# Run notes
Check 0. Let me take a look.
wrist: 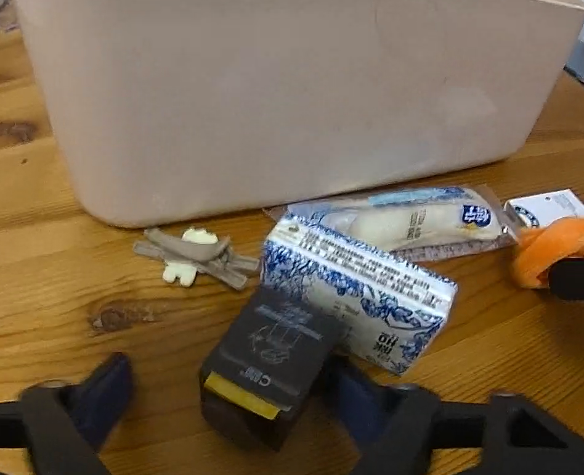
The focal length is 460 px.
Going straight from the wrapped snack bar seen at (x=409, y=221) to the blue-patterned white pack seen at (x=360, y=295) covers 7.1 cm.
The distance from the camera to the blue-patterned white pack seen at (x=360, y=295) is 14.1 cm.
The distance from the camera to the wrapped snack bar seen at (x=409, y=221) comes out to 20.0 cm.
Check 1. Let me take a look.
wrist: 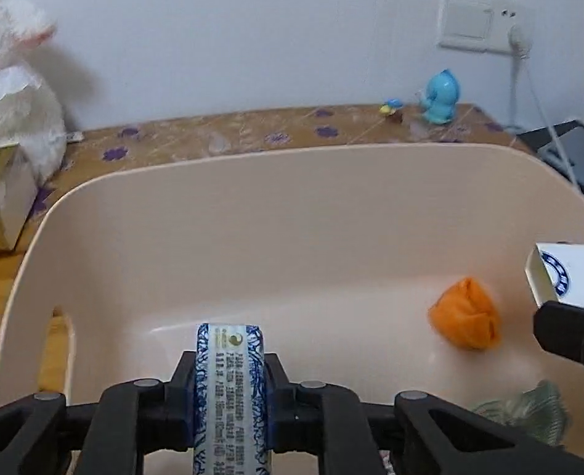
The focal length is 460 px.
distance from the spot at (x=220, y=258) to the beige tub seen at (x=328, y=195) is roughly 7.6 cm
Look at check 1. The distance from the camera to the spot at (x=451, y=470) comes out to 6.6 cm.
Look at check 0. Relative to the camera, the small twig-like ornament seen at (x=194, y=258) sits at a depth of 18.9 cm.
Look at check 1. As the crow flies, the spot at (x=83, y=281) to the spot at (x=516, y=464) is 23.0 cm.
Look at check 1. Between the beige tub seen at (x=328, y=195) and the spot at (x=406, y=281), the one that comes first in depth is the beige tub seen at (x=328, y=195).
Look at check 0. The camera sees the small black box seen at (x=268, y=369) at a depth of 12.6 cm.
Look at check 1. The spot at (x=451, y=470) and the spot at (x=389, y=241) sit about 24.5 cm from each other.
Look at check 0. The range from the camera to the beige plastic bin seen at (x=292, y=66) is 15.1 cm.
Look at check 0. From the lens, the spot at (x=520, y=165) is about 28.5 cm away.
